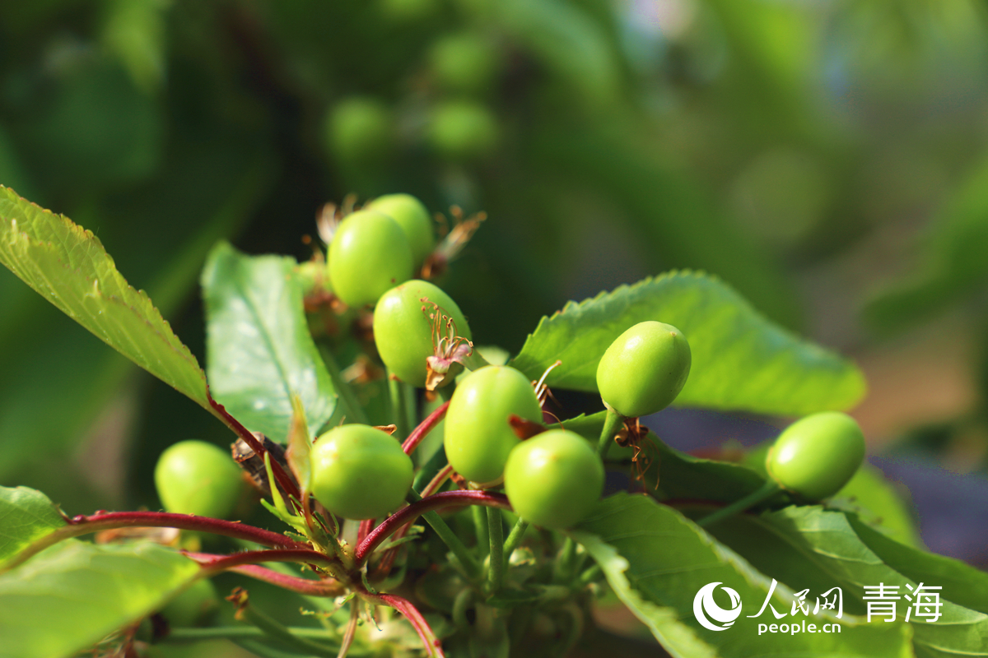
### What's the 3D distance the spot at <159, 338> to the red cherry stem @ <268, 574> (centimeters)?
3.2 centimeters

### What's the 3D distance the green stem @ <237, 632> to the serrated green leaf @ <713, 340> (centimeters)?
7.4 centimeters

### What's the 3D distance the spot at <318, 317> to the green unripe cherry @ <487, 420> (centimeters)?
5.7 centimeters

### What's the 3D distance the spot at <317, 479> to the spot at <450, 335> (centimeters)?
2.4 centimeters

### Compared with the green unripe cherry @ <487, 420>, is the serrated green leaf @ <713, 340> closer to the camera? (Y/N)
N

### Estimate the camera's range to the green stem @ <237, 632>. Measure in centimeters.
14.1 centimeters

